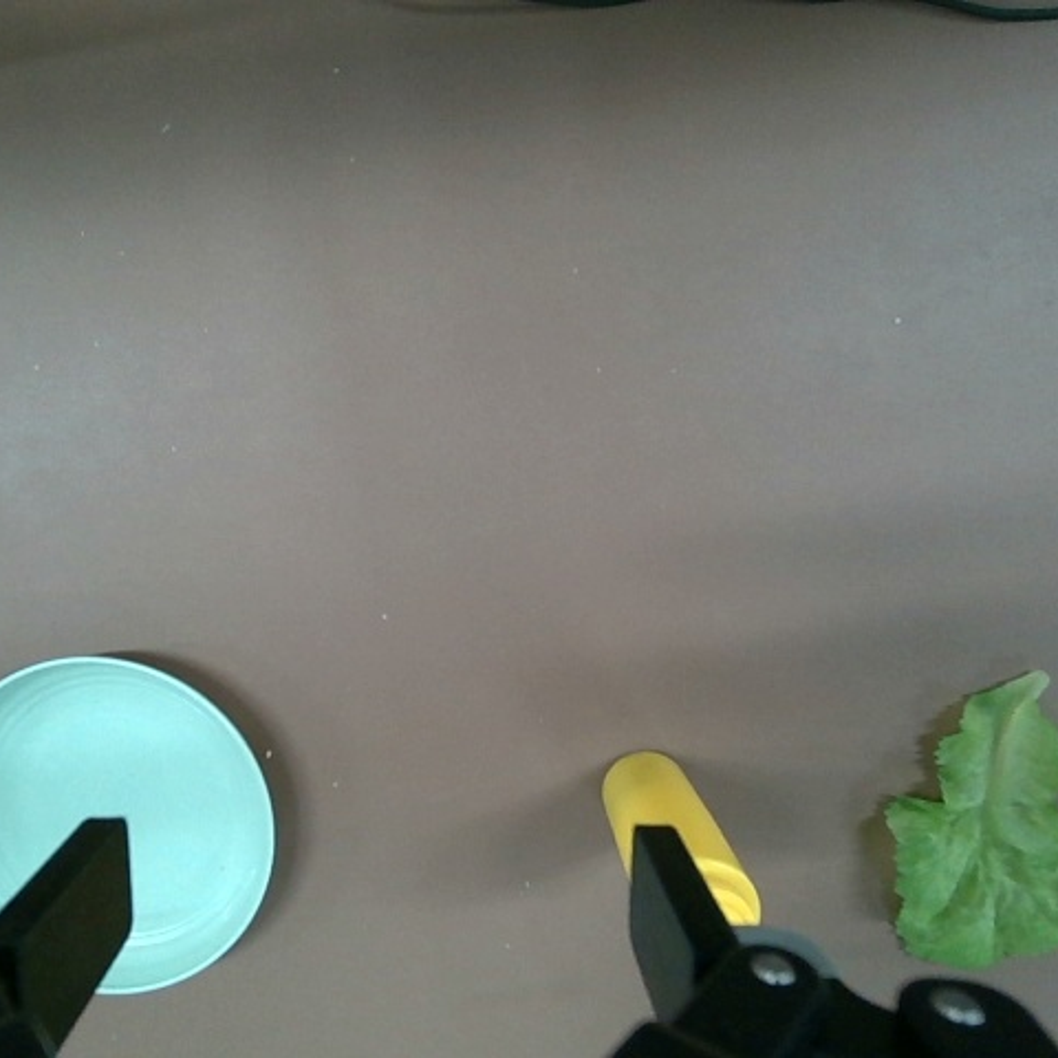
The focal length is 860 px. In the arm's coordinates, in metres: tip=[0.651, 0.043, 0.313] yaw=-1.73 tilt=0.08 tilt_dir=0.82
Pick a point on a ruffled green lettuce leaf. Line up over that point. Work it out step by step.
Ruffled green lettuce leaf: pixel (995, 834)
Spot straight below the gripper: (457, 599)
Gap right in the image ≈ 0.293 m
Gap up in the image ≈ -0.131 m
Image right, in the arm's axes = (cos(yaw), sin(yaw)) = (cos(-1.73), sin(-1.73)) = (-0.159, -0.987)
Image up, in the arm's axes = (-sin(yaw), cos(yaw)) = (0.987, -0.159)
Move = gap right × image right + gap up × image up = 0.293 × (-0.159, -0.987) + (-0.131) × (0.987, -0.159) = (-0.176, -0.268) m
Target = tip + move = (0.651, 0.043) + (-0.176, -0.268) = (0.475, -0.225) m
Length of the move = √((-0.176)² + (-0.268)²) = 0.321 m
Lined up before moving (within 0.02 m)? 0.321 ≥ 0.02, so no
